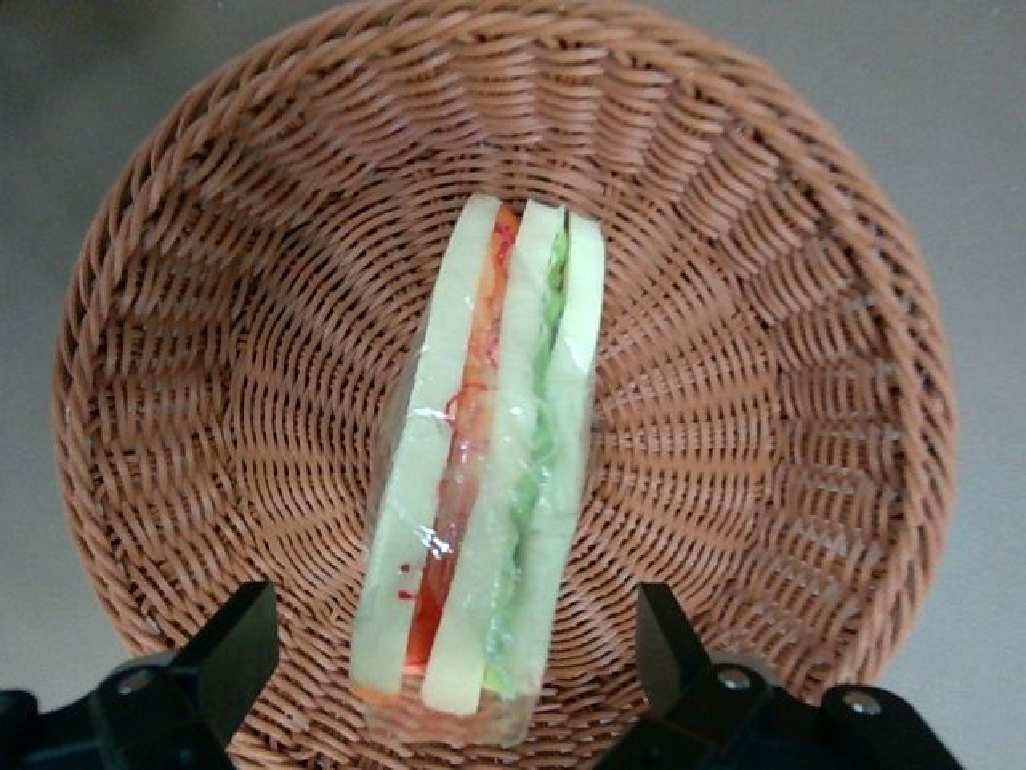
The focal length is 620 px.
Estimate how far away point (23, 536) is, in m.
0.28
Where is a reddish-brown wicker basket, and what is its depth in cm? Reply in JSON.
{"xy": [207, 355], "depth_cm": 24.1}
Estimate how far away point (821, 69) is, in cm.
22.2
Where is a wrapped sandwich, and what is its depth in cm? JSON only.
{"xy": [491, 464], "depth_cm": 15.4}
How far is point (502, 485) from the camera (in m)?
0.15
